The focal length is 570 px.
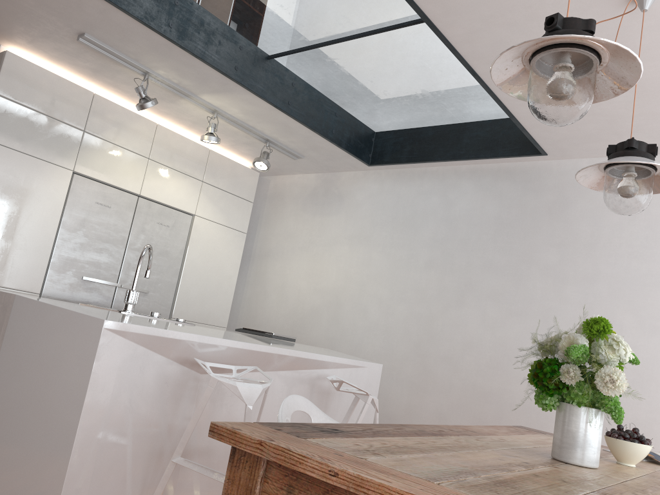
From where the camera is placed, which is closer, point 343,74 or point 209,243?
point 343,74

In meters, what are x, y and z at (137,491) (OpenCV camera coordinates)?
(-0.87, 1.10, 2.57)

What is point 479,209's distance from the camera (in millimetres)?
4345

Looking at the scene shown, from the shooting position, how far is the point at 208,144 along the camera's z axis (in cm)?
523

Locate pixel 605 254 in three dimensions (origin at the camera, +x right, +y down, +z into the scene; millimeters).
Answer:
(1789, 48, 3712)

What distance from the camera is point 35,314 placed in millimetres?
2475

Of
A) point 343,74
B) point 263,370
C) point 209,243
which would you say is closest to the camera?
point 263,370

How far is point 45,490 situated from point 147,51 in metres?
2.55

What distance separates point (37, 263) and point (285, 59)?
2241mm

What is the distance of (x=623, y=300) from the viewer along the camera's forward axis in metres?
3.58

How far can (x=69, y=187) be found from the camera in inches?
165

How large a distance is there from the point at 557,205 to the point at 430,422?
1792 millimetres

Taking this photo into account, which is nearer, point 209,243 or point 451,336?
point 451,336

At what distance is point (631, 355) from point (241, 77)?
9.67ft

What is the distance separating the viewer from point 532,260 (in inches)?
157

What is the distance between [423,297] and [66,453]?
285cm

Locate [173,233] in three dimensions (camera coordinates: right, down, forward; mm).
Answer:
(-1336, -118, 4866)

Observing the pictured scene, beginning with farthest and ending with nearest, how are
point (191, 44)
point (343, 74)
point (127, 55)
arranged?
point (343, 74), point (127, 55), point (191, 44)

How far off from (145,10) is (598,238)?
3124mm

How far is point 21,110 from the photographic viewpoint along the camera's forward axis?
3.88 m

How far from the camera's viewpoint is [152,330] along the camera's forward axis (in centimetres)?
252

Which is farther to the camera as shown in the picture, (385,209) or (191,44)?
(385,209)

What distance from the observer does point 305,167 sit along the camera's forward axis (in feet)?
17.6
